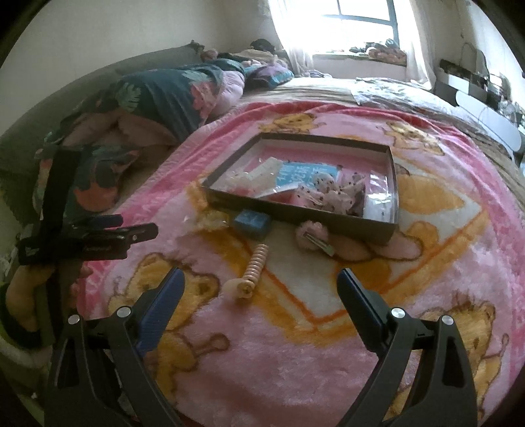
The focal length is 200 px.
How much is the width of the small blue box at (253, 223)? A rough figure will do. about 51 mm
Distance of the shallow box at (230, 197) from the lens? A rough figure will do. about 301 mm
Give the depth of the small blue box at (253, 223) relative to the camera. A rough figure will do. about 260 mm
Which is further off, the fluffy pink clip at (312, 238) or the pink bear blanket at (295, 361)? the fluffy pink clip
